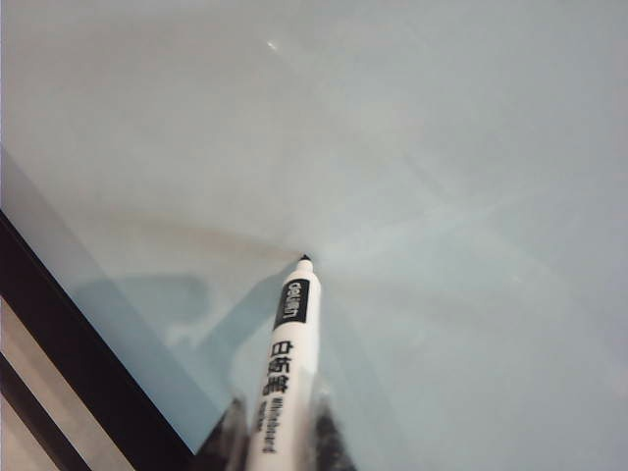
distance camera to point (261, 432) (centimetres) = 8
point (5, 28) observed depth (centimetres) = 19
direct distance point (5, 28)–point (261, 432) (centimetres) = 20
